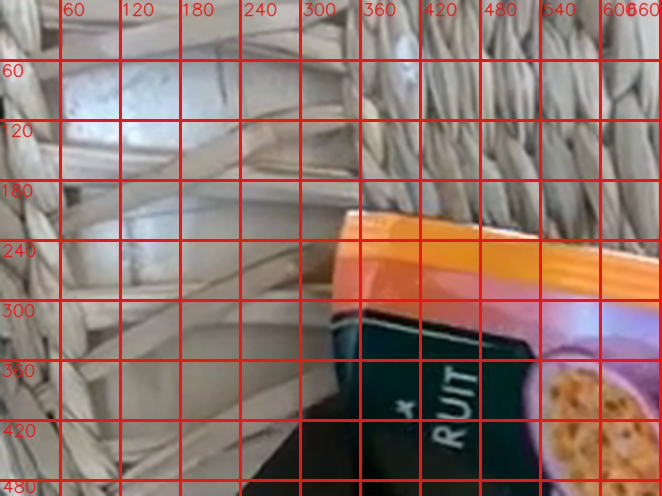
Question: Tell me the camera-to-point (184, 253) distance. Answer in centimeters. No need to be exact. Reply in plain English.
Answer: Approximately 10 cm.

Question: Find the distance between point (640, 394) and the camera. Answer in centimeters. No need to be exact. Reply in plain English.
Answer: Approximately 10 cm.

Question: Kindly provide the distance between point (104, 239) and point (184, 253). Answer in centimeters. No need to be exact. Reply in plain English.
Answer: That's roughly 1 cm.

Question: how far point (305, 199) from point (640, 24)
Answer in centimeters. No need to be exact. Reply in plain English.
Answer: Around 4 cm, point to point.

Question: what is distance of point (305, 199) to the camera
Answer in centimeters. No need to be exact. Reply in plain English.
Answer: Its depth is about 10 cm.

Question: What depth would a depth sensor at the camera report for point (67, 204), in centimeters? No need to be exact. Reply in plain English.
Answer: Its depth is about 10 cm.

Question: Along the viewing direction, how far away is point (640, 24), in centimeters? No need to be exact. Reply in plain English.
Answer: Estimated at 10 cm.

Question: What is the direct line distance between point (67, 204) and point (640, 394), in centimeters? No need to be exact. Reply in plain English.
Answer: Looks like 7 cm.

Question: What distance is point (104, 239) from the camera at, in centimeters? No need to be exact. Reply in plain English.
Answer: It's about 10 cm away.

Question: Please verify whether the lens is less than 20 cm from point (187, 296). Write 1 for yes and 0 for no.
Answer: 1

